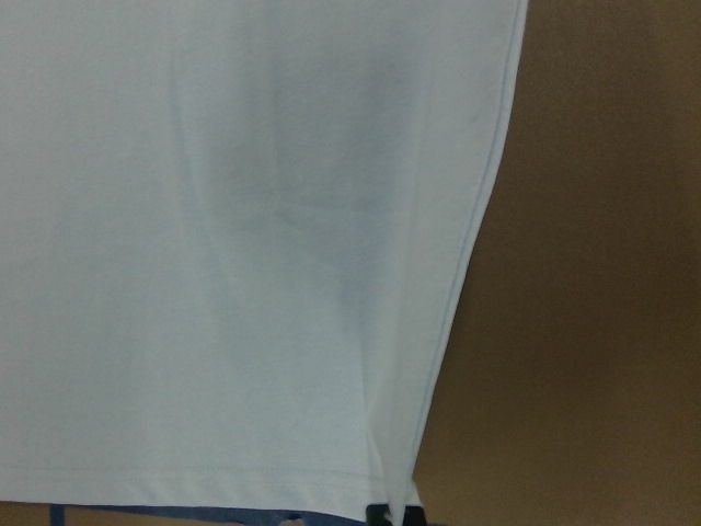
What's the camera's distance to the spot at pixel column 193, row 469?
about 26.0cm

What's the camera depth reading for the spot at pixel column 284, row 490?
about 25.0cm

How far from the camera would you say the spot at pixel column 245, row 501 is?
about 25.4cm

Looking at this photo, what's the depth of the spot at pixel column 75, row 457?
about 27.5cm

Tell me the distance from the camera to the spot at pixel column 382, row 192.
about 24.1cm

Give me the range from the camera to the spot at pixel column 569, row 161.
about 22.3cm

Depth to the spot at pixel column 397, row 226, please.
about 23.9cm

